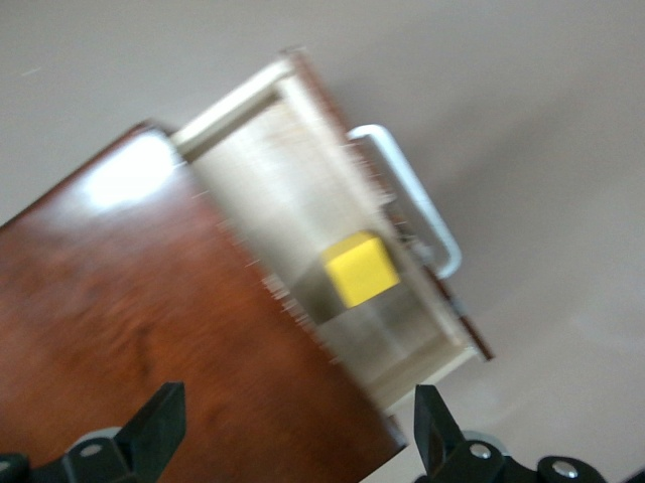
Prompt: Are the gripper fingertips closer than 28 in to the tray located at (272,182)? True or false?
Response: True

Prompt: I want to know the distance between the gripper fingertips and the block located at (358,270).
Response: 229 mm

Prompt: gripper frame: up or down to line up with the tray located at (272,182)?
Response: Up

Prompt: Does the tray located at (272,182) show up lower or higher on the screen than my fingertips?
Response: Higher

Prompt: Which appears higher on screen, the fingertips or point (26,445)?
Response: The fingertips

